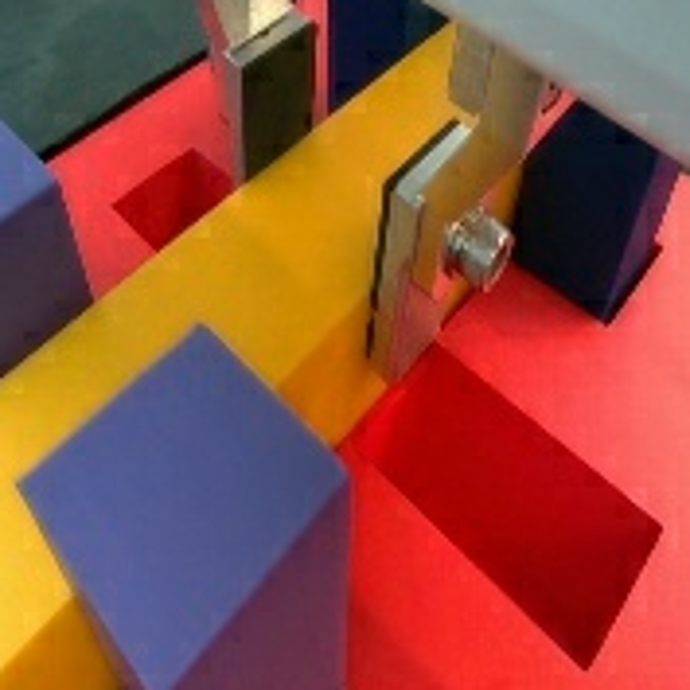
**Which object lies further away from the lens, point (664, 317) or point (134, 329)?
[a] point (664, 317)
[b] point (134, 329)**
[a] point (664, 317)

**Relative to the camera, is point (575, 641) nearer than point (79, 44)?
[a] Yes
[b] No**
[a] Yes

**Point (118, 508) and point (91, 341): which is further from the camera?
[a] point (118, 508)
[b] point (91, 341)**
[b] point (91, 341)

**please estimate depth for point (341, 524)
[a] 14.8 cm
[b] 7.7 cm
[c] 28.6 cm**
[b] 7.7 cm

